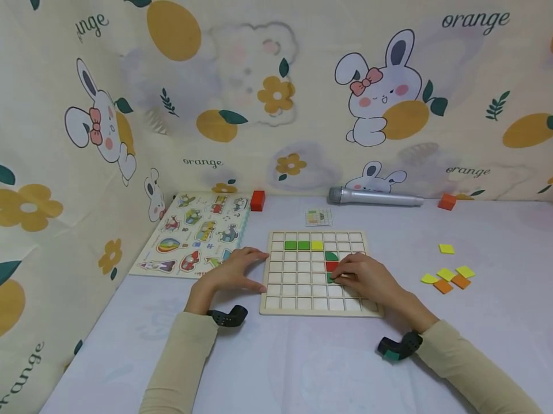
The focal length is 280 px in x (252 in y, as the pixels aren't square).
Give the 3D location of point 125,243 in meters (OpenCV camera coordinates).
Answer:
(-0.301, 0.082, 0.559)

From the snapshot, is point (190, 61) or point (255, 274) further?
point (255, 274)

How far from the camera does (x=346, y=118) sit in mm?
537

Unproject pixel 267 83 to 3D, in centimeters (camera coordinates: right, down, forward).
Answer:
(-1.7, -24.5, 49.1)

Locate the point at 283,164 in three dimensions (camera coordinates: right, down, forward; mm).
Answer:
(17, -112, 653)

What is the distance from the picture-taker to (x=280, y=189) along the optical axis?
2.402ft

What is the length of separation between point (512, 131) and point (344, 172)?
0.338m

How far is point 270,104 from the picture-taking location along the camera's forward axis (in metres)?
0.522

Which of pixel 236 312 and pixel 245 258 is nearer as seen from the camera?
pixel 236 312

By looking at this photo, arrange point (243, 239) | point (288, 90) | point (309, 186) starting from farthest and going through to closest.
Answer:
point (309, 186), point (243, 239), point (288, 90)

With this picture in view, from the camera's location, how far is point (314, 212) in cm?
70.1

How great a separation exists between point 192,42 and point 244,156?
0.266 m

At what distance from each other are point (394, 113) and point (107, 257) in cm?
60.3

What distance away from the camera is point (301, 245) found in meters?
0.613

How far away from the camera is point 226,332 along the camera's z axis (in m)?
0.479

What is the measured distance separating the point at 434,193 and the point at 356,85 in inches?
15.21

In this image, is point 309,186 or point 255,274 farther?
point 309,186

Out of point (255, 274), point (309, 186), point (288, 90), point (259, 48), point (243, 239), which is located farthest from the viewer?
point (309, 186)

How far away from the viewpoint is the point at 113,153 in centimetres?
46.4

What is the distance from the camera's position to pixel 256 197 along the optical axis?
726 millimetres

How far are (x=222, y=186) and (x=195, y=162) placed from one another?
11.2 cm

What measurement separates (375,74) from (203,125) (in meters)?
0.343

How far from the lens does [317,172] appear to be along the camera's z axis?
674 mm
